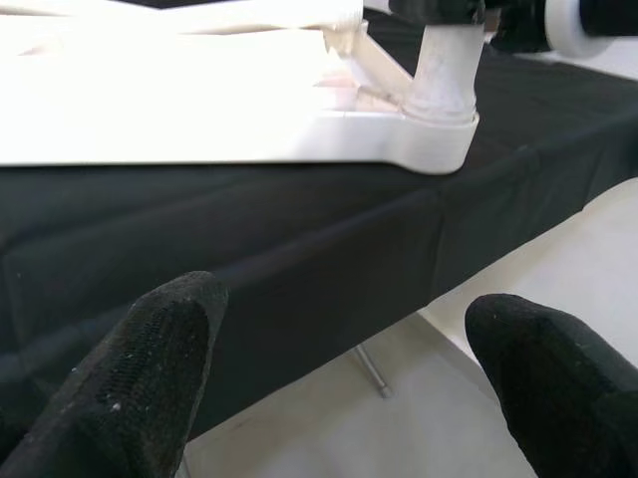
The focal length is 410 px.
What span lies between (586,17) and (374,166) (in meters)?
0.161

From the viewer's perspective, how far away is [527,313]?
8.2 centimetres

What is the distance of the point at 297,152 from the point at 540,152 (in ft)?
0.747

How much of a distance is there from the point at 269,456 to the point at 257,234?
0.702m

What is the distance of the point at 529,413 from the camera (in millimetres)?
76

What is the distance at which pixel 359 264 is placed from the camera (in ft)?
0.929

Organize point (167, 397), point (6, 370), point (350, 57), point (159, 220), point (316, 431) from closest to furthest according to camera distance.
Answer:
point (167, 397) → point (6, 370) → point (159, 220) → point (350, 57) → point (316, 431)

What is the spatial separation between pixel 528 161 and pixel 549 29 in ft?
0.522

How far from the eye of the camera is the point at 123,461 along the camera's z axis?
2.29 inches

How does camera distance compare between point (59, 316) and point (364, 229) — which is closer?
point (59, 316)

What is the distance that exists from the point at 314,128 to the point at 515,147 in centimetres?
18.7

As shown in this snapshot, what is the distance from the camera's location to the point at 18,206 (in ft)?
0.820

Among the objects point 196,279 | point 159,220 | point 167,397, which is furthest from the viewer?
point 159,220

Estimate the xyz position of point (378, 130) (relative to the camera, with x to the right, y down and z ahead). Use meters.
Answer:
(0.041, -0.082, 0.311)

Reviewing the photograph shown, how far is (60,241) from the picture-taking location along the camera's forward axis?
232 millimetres

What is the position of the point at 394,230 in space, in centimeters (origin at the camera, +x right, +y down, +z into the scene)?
(5.0, -0.6, 29.1)

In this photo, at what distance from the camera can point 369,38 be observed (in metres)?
0.437

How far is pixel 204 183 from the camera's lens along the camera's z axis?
0.936 ft

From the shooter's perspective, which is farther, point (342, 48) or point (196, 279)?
point (342, 48)

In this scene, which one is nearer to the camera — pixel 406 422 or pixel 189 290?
pixel 189 290

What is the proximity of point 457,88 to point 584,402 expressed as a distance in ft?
0.875

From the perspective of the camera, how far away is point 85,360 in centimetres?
6.5

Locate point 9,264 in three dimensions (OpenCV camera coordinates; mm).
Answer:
(-170, 14, 218)
